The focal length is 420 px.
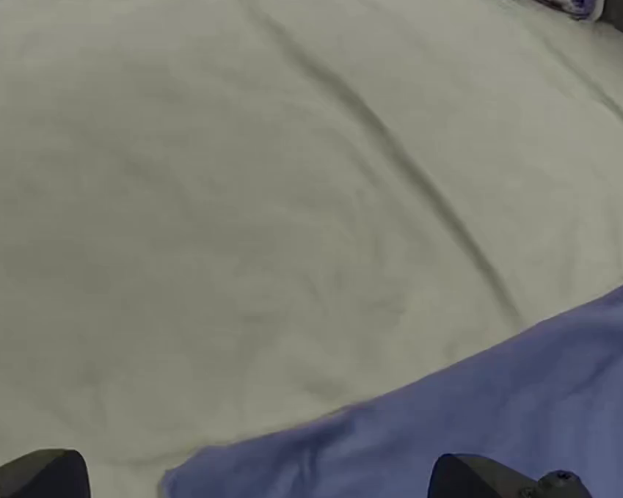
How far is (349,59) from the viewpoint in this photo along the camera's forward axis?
0.36 m

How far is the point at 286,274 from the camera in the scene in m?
0.20

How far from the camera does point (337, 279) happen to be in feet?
0.67

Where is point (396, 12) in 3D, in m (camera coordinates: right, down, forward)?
(0.113, -0.297, 0.468)

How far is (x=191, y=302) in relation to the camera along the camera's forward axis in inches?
7.21

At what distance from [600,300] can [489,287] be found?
8.6 centimetres

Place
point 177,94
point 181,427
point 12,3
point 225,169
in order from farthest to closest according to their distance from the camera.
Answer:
point 12,3 → point 177,94 → point 225,169 → point 181,427

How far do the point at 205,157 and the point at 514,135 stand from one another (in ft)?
0.82

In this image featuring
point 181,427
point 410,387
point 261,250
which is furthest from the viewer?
point 261,250

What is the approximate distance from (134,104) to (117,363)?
20.2 cm

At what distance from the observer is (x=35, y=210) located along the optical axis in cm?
20.4

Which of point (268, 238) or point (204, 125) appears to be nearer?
point (268, 238)

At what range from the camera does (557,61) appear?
468 millimetres

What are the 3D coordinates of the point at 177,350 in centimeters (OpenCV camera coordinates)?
(-5.7, 4.3, 16.8)

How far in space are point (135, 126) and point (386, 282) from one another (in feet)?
0.64

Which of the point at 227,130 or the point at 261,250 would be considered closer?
the point at 261,250

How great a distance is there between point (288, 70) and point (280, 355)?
0.25 metres

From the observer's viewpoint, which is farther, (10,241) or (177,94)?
(177,94)

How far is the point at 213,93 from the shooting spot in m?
0.29

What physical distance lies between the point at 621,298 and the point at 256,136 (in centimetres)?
26.3

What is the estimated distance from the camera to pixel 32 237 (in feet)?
0.63

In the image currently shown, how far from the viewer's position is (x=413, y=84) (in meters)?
0.34

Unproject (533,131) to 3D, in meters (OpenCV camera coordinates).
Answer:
(0.198, -0.104, 0.331)
